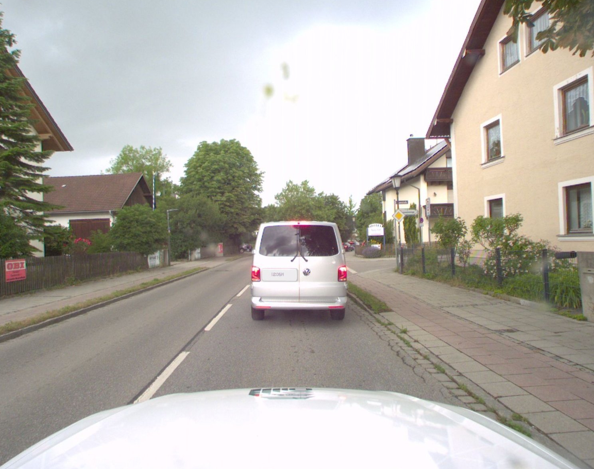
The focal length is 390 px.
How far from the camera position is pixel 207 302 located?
395 inches

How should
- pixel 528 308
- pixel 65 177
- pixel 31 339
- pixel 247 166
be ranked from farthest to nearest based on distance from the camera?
pixel 247 166, pixel 65 177, pixel 528 308, pixel 31 339

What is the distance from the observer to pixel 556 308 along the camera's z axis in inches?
297

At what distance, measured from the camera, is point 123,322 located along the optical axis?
7421 millimetres

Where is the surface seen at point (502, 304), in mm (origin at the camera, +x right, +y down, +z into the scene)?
(4318, 1477, 8464)

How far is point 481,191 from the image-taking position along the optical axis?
51.4 feet

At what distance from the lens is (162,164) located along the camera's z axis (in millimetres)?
43183

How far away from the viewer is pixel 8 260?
1045 centimetres

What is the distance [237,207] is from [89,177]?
15985 millimetres

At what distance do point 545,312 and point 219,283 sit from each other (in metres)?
10.8

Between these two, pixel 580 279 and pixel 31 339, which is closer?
pixel 31 339

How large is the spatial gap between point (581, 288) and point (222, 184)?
41.8 m

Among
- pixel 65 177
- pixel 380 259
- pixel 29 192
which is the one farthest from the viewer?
pixel 65 177

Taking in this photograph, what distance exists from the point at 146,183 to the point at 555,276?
3928cm

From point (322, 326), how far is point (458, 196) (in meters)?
12.7

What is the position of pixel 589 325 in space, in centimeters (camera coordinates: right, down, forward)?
(451, 140, 626)

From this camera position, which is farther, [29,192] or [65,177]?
[65,177]

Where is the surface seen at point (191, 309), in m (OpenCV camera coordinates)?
(-2.49, 1.74, 8.84)

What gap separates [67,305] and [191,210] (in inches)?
934

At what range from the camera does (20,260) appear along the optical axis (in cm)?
1092

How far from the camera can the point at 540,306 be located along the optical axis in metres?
7.76

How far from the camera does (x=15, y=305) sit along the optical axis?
9.28 metres

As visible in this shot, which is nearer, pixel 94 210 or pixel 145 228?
pixel 145 228
